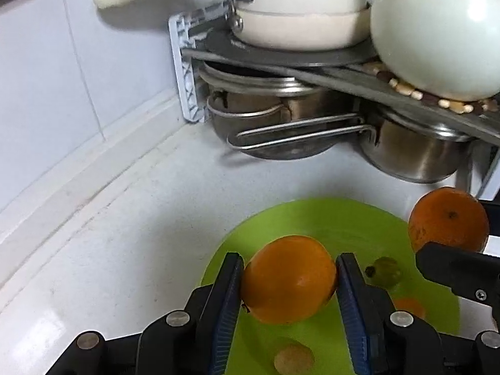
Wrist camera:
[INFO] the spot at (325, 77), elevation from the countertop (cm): 13
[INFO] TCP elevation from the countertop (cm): 14
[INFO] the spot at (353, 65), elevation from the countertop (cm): 13
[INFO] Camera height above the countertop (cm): 25
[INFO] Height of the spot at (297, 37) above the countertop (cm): 15
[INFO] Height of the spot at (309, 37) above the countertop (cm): 16
